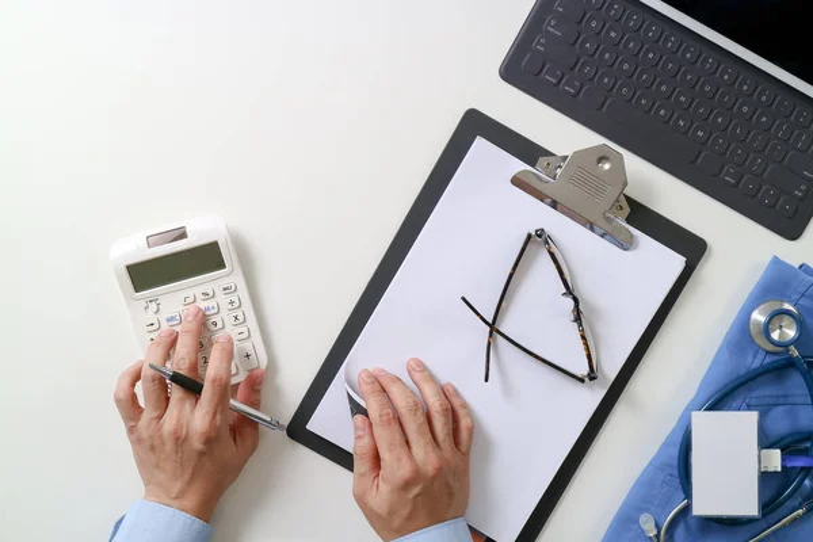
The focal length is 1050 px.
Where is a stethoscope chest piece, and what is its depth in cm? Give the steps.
Location: (775, 325)
Endpoints: (754, 340), (797, 310)
Apparent span = √((797 - 754)² + (340 - 310)²) = 52 px
True span ≈ 4.6 cm
Depth = focal length · true span / apparent span = 1050 · 4.6 / 52 = 92.9 cm
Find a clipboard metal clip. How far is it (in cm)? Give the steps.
Location: (584, 190)
Endpoints: (537, 163), (628, 216)
Apparent span = √((628 - 537)² + (216 - 163)²) = 105 px
True span ≈ 9.1 cm
Depth = focal length · true span / apparent span = 1050 · 9.1 / 105 = 91.0 cm
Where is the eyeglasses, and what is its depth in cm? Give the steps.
Location: (567, 293)
Endpoints: (526, 236), (565, 376)
Apparent span = √((565 - 526)² + (376 - 236)²) = 145 px
True span ≈ 12.6 cm
Depth = focal length · true span / apparent span = 1050 · 12.6 / 145 = 91.2 cm
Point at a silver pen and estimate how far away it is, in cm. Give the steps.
Location: (232, 401)
Endpoints: (149, 365), (285, 428)
Apparent span = √((285 - 149)² + (428 - 365)²) = 150 px
True span ≈ 12.8 cm
Depth = focal length · true span / apparent span = 1050 · 12.8 / 150 = 89.6 cm
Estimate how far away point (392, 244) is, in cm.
92.8
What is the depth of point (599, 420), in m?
0.942
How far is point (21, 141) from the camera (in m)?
0.918
